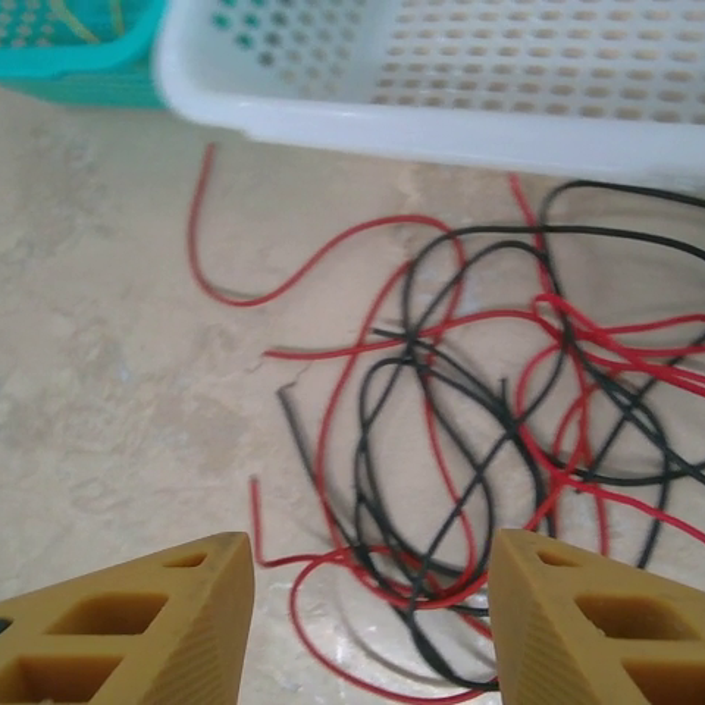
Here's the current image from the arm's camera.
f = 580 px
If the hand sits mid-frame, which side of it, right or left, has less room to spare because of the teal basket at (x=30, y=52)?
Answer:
left
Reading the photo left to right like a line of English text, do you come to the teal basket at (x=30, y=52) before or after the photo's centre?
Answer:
before
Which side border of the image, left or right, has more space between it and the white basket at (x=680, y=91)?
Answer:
left
